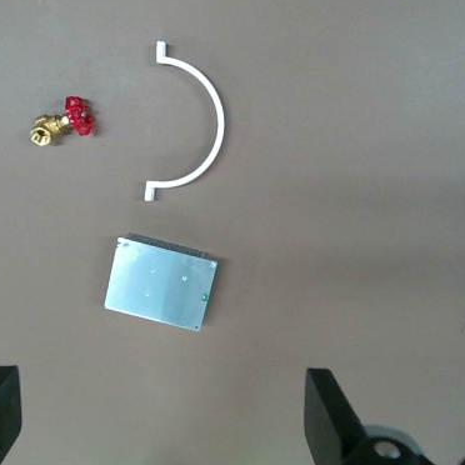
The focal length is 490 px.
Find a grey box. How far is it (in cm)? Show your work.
Position in the image: (161, 280)
Edge pixels: (111, 269), (210, 293)
Apparent size = √((210 - 111)² + (293 - 269)²) = 102 px
Physical size ≈ 13.1 cm
Distance from the camera = focal length × physical size / apparent size = 490 × 13.1 / 102 = 62.9 cm
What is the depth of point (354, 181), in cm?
62.4
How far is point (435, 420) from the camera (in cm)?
67.3
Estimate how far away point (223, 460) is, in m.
0.70
